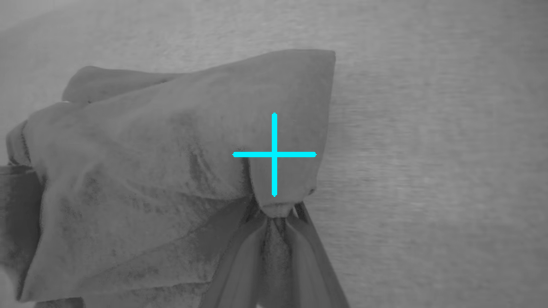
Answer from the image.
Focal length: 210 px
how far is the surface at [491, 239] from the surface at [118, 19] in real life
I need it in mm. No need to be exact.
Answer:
346 mm
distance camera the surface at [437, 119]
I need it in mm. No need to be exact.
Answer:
123 mm
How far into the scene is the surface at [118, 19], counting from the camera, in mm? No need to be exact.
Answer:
212 mm
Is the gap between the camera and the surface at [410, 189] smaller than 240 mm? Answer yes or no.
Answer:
yes
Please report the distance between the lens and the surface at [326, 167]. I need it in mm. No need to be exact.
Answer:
128 mm
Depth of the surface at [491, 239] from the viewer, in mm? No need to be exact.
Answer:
101 mm
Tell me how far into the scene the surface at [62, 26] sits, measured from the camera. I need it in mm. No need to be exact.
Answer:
241 mm
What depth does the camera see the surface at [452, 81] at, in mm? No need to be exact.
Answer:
128 mm
